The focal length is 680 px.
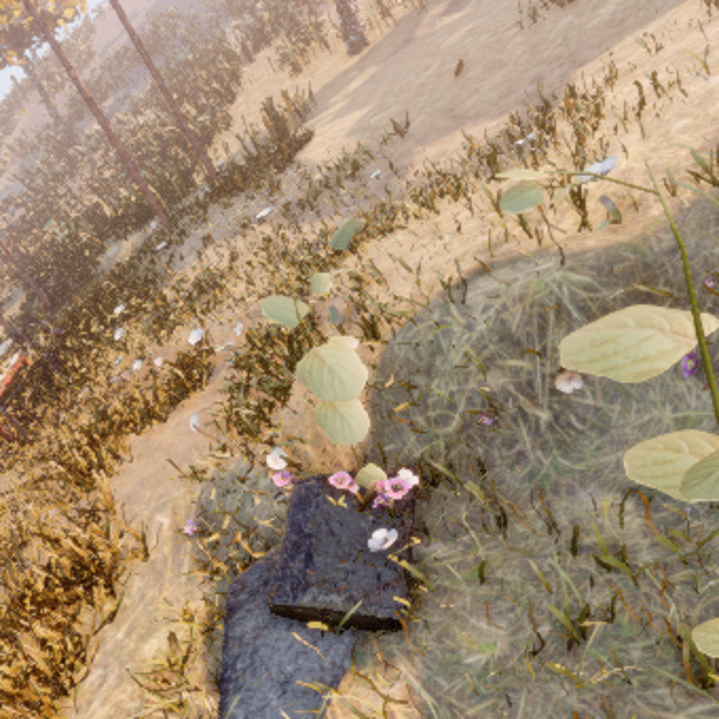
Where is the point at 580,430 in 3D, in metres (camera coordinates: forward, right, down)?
(4.90, 1.49, 0.53)

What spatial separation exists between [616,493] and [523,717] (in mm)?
1660

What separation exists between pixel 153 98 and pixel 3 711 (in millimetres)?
41469

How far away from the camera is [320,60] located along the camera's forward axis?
1103 inches

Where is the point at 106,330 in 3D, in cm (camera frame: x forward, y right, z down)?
(1267, -485, -52)

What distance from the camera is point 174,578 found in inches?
223

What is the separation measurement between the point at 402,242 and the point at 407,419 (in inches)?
117

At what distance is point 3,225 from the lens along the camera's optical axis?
135ft

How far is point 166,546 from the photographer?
592cm

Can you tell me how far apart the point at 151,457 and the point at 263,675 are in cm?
431

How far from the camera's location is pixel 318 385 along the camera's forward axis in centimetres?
368

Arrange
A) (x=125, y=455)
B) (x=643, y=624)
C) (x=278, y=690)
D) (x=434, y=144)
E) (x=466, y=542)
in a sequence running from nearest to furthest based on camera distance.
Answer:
(x=643, y=624) < (x=278, y=690) < (x=466, y=542) < (x=125, y=455) < (x=434, y=144)

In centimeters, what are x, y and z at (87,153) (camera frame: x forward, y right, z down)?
(4213, -1669, -1224)

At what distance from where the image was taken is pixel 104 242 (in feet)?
70.9

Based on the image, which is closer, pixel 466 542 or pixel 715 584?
pixel 715 584

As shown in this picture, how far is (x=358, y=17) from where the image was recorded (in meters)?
25.5

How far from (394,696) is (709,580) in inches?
68.2

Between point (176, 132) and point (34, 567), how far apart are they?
28.6 m

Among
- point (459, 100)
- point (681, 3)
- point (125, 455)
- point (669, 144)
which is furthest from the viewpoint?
point (459, 100)

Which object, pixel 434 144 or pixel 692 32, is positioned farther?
pixel 434 144

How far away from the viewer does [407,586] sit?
4187 millimetres

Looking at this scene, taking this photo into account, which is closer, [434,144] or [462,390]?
[462,390]

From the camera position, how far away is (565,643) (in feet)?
11.5
